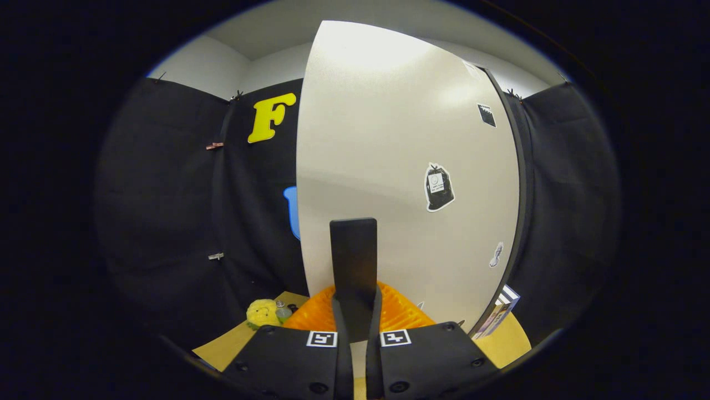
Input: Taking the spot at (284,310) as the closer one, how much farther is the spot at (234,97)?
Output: About 0.230 m
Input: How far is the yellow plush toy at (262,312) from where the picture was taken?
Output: About 0.481 m
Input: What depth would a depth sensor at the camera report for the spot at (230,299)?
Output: About 0.711 m
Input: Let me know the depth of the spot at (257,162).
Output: About 0.746 m
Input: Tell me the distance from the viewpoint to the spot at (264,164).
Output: About 0.744 m
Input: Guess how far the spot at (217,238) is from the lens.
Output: About 0.731 m
